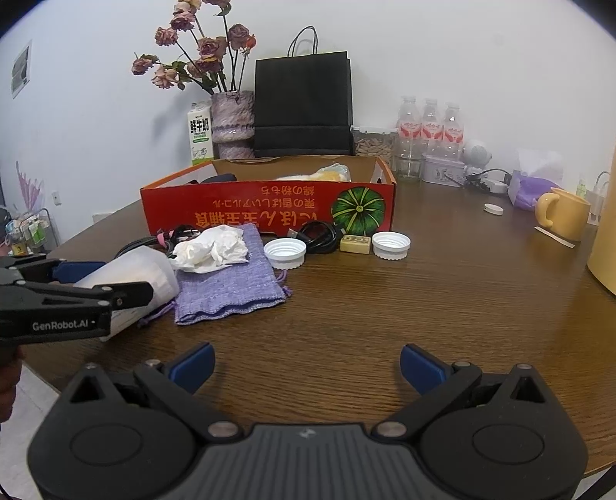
the white cap at column 283, row 252 width, estimated: 3.8 cm
the purple cloth at column 240, row 289 or the white cap at column 283, row 252 in front: The purple cloth
estimated depth of the red box: 30.4 cm
